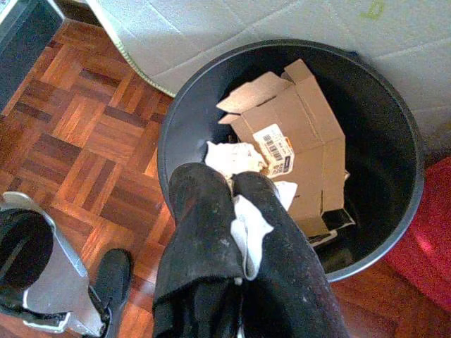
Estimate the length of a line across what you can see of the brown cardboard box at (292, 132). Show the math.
Physical span: about 19.4 cm
Endpoints: (252, 81), (343, 199)
Span in the image = sqrt((343 - 252)^2 + (199 - 81)^2) = 149 px
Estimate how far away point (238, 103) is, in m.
0.433
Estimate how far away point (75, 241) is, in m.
0.661
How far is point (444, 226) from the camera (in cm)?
34.4
